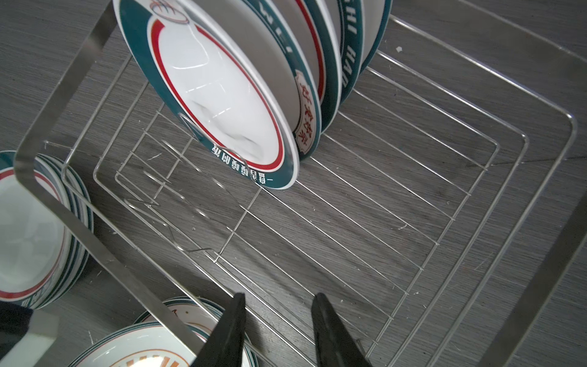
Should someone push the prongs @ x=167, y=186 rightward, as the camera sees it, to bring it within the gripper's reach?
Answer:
yes
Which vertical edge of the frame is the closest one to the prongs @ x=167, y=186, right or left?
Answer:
left
